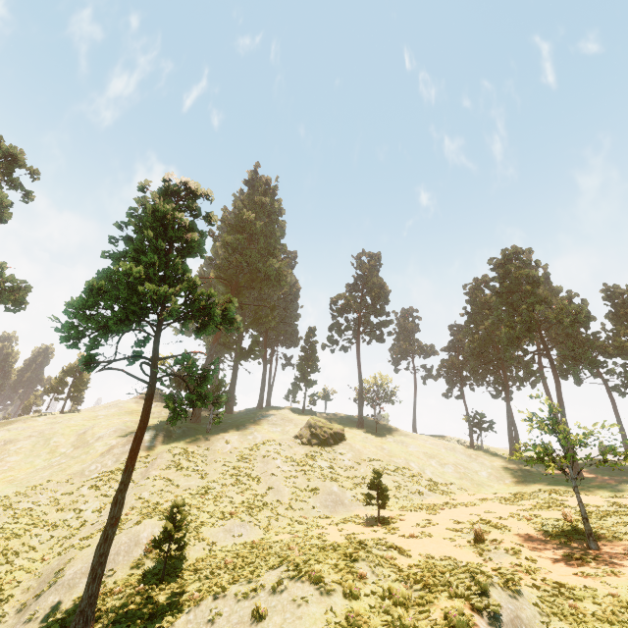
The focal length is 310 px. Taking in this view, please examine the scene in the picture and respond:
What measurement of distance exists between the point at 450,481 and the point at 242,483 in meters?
21.9

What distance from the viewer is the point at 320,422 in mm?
38781

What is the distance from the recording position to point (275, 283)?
5384 centimetres

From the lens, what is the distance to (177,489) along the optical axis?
27062 mm

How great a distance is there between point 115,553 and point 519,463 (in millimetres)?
44459

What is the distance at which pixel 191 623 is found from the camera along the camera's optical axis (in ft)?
37.3

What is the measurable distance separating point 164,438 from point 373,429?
3188 cm

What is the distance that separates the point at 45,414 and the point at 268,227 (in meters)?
55.4

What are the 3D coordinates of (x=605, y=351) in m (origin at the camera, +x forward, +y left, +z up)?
(40.72, -37.86, -4.90)

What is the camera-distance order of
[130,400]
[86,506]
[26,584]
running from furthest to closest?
[130,400], [86,506], [26,584]

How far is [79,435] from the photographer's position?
39.8m

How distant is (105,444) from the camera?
117 feet

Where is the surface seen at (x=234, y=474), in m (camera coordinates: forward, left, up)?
(29.38, 7.48, -15.01)

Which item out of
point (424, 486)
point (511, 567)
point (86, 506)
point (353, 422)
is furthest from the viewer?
point (353, 422)

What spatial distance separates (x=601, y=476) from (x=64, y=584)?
50.2 m

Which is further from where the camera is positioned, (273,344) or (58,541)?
(273,344)

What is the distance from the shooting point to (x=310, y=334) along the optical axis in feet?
199

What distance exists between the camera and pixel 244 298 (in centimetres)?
6112

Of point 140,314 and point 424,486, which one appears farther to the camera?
point 424,486

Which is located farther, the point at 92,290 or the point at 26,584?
the point at 26,584

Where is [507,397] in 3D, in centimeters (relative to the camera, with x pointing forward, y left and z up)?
(4891, -3018, -1307)

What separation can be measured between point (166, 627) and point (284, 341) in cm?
5668

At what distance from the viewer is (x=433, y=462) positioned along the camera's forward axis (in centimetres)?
3759
